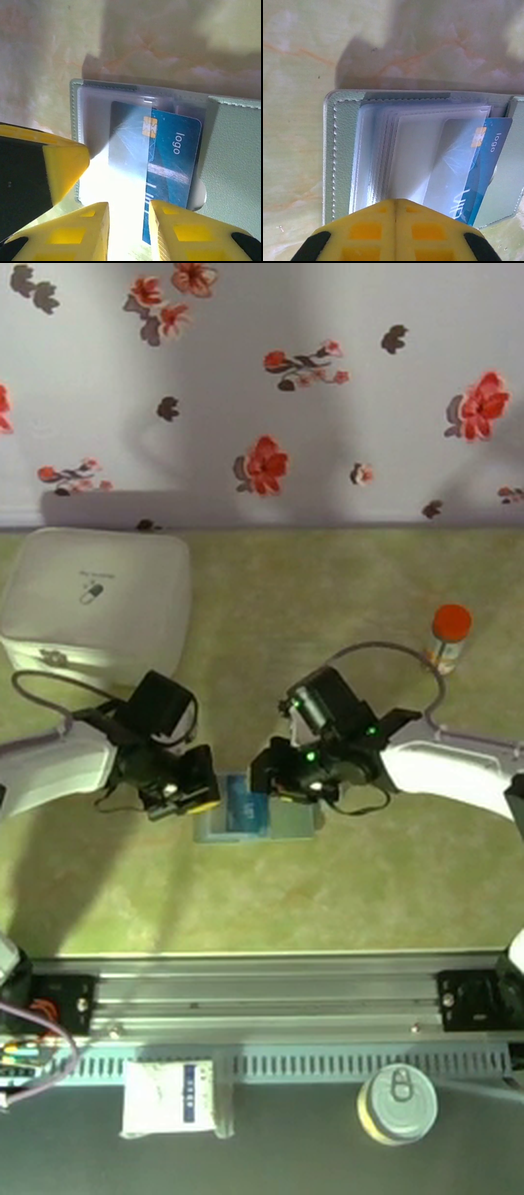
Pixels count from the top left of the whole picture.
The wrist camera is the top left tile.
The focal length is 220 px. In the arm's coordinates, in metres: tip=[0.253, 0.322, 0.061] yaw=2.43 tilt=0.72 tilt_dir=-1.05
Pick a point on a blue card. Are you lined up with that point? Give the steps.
Blue card: pixel (174, 153)
Going straight down, the gripper lands at: (172, 179)
Gap right in the picture ≈ 0.001 m
Gap up in the picture ≈ 0.016 m
Picture right, in the arm's axes = (cos(yaw), sin(yaw)) = (cos(2.43), sin(2.43)) = (-0.757, 0.653)
Picture up, in the arm's axes = (-sin(yaw), cos(yaw)) = (-0.653, -0.757)
Move = gap right × picture right + gap up × picture up = 0.001 × (-0.757, 0.653) + 0.016 × (-0.653, -0.757) = (-0.011, -0.011) m
New position = tip + move = (0.253, 0.322) + (-0.011, -0.011) = (0.242, 0.311) m
Length of the move = √((-0.011)² + (-0.011)²) = 0.016 m
Lined up (within 0.02 m)? 0.016 < 0.02, so yes
